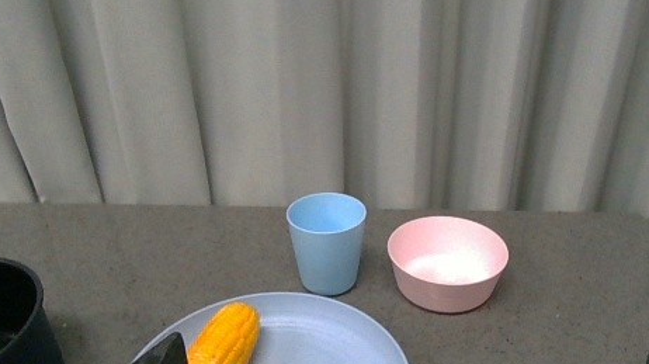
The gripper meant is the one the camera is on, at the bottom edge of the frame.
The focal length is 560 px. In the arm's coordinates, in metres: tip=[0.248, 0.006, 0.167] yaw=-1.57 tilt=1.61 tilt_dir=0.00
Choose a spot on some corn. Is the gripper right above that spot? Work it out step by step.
Corn: pixel (221, 354)
Where the gripper would land: below the image
Offset right in the image ~ -0.118 m
Offset up in the image ~ 0.249 m
Image right, in the arm's axes = (cos(yaw), sin(yaw)) = (cos(-1.57), sin(-1.57)) = (0.001, -1.000)
Image up, in the arm's axes = (-sin(yaw), cos(yaw)) = (1.000, 0.001)
Move = offset right * image right + offset up * image up = -0.118 * (0.001, -1.000) + 0.249 * (1.000, 0.001) = (0.249, 0.118) m
Target = tip + move = (0.248, 0.006) + (0.249, 0.118) = (0.497, 0.124) m
Distance to move = sqrt(0.249**2 + 0.118**2) = 0.276 m
Lined up (within 0.02 m)? 0.276 >= 0.02, so no
